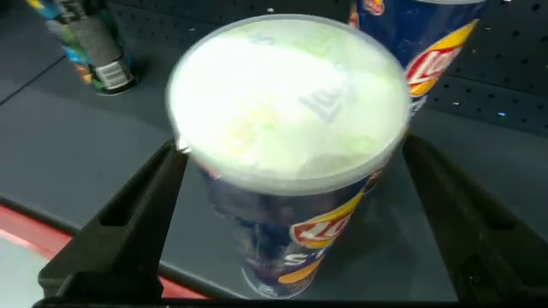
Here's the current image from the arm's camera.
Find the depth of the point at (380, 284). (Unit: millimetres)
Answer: 232
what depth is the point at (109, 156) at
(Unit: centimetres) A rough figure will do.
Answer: 32
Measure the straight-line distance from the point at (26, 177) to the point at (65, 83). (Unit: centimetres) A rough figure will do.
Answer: 16
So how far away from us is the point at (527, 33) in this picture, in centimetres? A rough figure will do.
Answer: 27
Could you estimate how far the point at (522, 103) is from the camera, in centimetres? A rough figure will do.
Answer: 32
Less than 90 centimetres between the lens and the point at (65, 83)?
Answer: Yes
